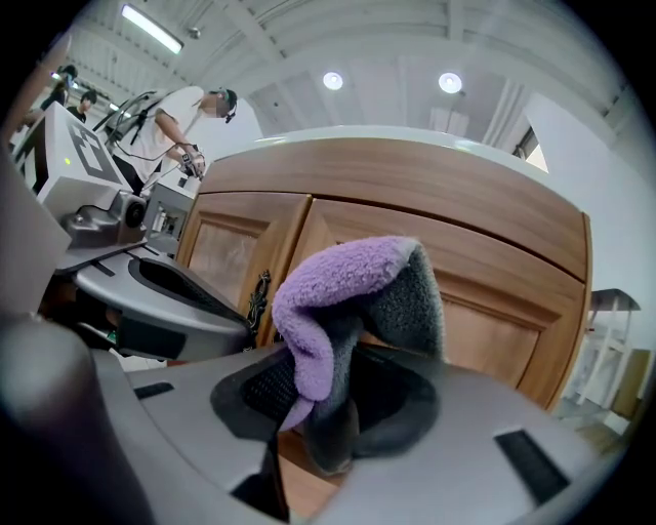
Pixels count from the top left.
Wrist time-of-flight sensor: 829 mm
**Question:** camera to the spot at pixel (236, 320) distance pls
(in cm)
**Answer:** About 9cm.

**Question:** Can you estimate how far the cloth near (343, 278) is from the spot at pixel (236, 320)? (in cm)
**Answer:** About 8cm.

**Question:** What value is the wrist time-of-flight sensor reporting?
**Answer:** 829 mm

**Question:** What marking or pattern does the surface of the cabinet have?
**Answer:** It has a brown wood grain pattern.

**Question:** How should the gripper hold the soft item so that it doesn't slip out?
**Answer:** Pinch a thick fold firmly

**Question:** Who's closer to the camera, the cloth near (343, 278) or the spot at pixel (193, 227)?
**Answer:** The cloth near (343, 278).

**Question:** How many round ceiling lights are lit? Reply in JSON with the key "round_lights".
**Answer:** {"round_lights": 2}

